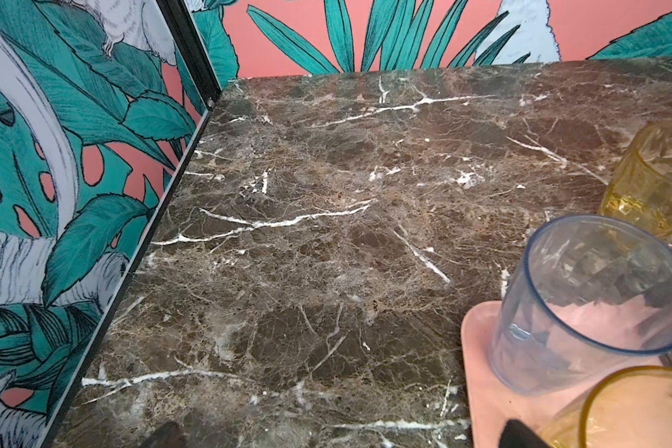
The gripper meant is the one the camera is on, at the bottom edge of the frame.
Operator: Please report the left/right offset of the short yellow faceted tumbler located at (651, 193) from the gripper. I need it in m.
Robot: right 0.285 m
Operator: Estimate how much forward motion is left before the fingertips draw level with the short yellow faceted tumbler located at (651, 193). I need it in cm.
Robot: around 22.2 cm
